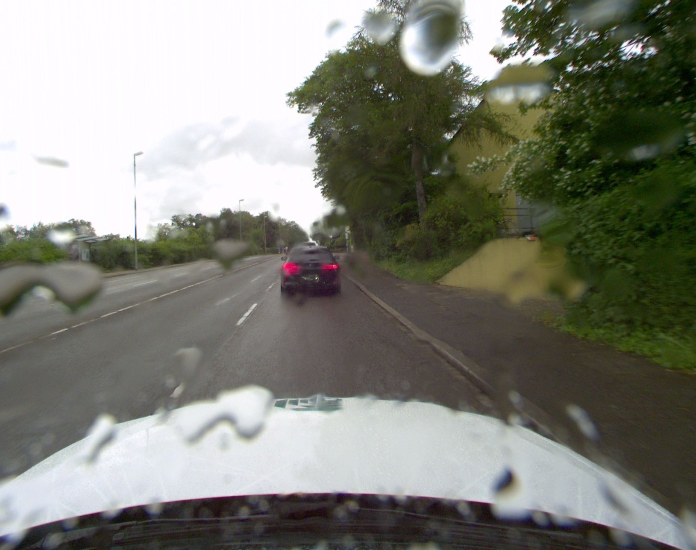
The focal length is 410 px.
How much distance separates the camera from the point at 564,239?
6.39 m

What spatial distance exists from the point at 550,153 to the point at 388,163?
13152 millimetres

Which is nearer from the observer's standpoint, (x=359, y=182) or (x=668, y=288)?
(x=668, y=288)

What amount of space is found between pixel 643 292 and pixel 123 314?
9.64 metres

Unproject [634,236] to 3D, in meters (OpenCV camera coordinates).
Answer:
(3.42, -0.49, 5.43)

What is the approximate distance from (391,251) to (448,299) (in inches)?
400

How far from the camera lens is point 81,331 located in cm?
739

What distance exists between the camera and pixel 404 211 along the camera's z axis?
18965mm

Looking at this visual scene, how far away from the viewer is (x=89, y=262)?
98.4 ft

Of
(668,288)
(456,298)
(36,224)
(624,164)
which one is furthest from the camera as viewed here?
(36,224)

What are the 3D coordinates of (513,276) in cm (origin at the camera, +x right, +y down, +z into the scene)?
(600, -2, 1618)

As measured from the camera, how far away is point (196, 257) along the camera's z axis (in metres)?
55.7

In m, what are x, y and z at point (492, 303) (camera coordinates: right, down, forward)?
(3.03, 0.57, 9.39)

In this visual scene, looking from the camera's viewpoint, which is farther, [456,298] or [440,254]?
[440,254]

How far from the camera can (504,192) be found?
883cm

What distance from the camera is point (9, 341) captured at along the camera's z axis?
659 cm

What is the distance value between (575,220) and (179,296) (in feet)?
35.5

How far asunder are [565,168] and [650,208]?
6.55ft

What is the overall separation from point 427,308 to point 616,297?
4.13 meters

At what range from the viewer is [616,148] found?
670cm

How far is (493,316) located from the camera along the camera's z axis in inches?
316

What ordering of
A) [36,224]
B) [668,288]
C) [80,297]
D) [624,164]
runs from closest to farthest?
[668,288] → [624,164] → [80,297] → [36,224]
